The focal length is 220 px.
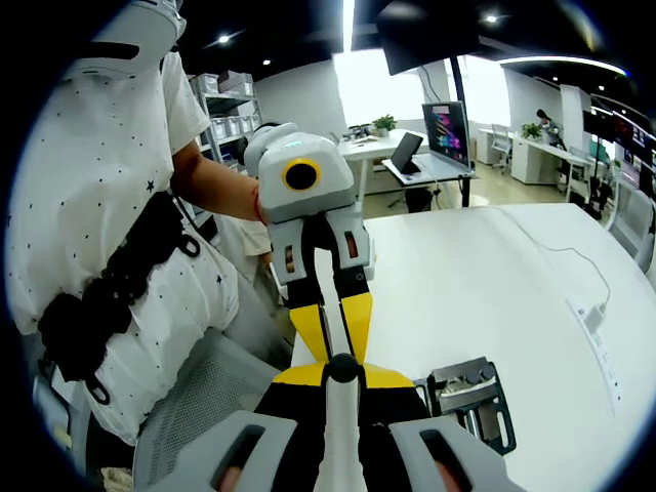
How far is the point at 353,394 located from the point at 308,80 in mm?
4466

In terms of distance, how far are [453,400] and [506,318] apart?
0.654 feet

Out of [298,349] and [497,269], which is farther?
[497,269]

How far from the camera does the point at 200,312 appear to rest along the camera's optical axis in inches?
8.03

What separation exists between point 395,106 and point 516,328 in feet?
13.841

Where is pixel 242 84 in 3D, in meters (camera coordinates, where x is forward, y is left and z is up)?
(1.773, 1.126, 2.089)

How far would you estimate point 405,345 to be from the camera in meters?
0.309

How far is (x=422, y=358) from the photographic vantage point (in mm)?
284

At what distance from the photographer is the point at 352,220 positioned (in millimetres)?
175

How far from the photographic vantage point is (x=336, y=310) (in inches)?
15.75

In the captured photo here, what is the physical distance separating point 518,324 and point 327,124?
425.8 cm

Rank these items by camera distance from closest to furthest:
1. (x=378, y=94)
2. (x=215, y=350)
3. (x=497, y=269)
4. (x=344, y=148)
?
1. (x=215, y=350)
2. (x=497, y=269)
3. (x=344, y=148)
4. (x=378, y=94)

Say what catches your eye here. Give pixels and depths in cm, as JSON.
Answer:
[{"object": "small dark rubber stopper", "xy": [340, 367], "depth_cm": 11.5}]

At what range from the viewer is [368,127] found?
2.845m

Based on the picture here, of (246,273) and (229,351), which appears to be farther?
(246,273)

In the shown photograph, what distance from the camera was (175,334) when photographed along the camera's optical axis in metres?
0.164

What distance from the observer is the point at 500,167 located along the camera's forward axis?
2.779 metres

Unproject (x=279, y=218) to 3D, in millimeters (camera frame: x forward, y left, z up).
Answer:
(176, 49, 35)
